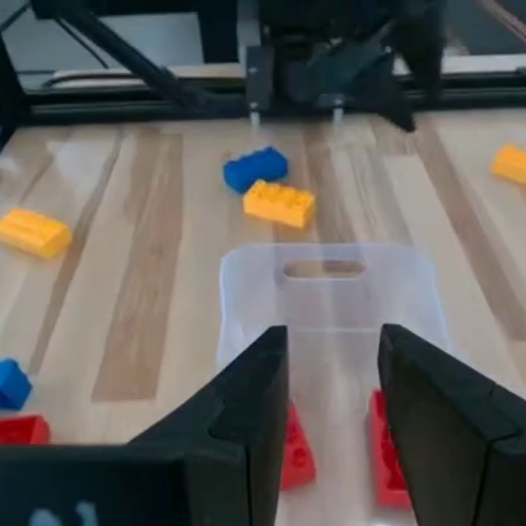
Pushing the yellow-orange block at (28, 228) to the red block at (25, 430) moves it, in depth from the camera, closer
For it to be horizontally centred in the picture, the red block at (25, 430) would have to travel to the right.
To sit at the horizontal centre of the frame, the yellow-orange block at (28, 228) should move right.
